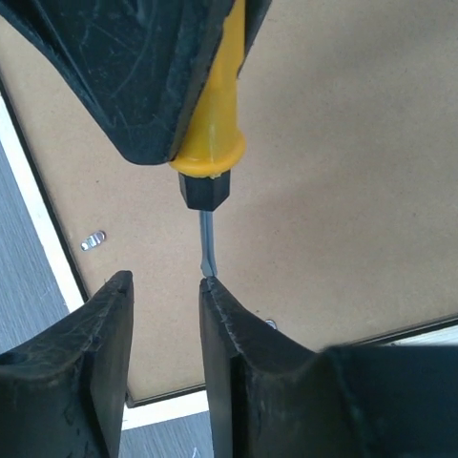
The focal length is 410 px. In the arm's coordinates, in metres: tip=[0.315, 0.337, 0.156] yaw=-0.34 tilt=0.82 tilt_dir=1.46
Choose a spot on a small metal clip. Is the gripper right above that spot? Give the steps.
Small metal clip: at (95, 239)
Where the gripper would land: (215, 245)
Offset right in the picture: about -0.088 m
Offset up in the picture: about 0.003 m
Picture right, in the arm's axes = (cos(yaw), sin(yaw)) = (cos(-0.34), sin(-0.34)) = (0.943, -0.333)
Picture up, in the arm's axes = (-sin(yaw), cos(yaw)) = (0.333, 0.943)
Move = offset right * picture right + offset up * picture up = -0.088 * (0.943, -0.333) + 0.003 * (0.333, 0.943) = (-0.082, 0.032) m
Goal = tip + move = (0.315, 0.337) + (-0.082, 0.032) = (0.233, 0.369) m
Distance to move = sqrt((-0.082)^2 + 0.032^2) = 0.088 m
Lined up (within 0.02 m)? 0.088 >= 0.02, so no
